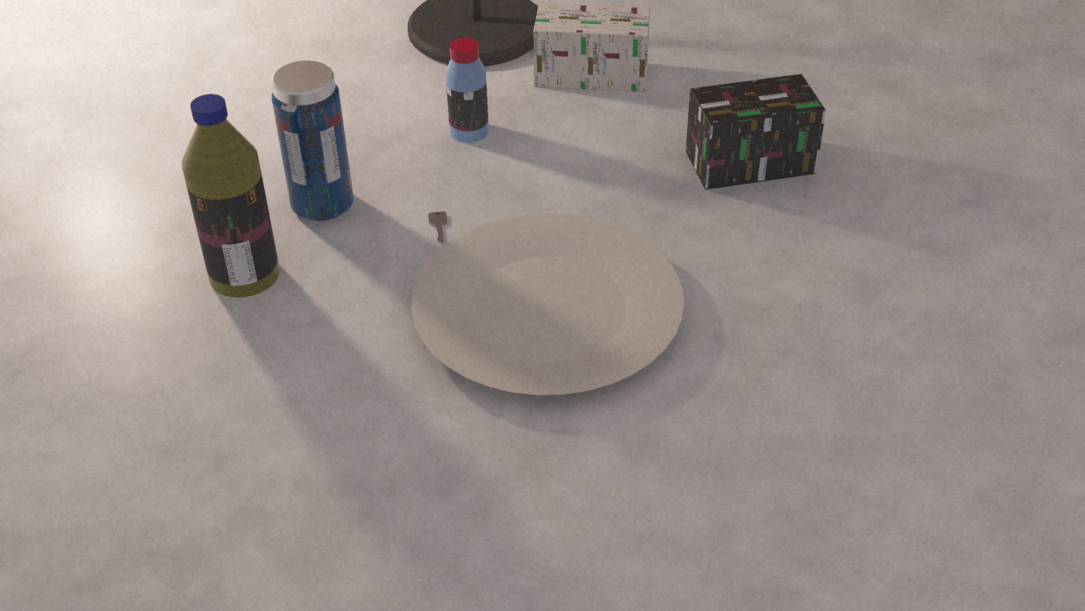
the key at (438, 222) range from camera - 4.4ft
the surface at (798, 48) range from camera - 5.1ft
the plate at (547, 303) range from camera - 4.1ft
